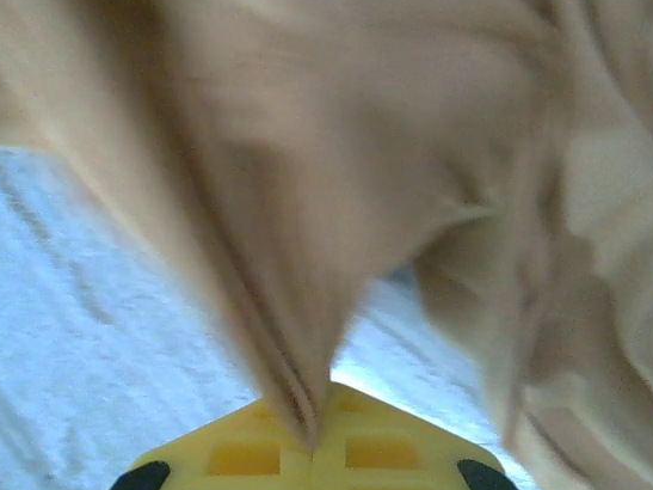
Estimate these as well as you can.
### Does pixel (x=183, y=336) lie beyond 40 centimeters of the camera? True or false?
false

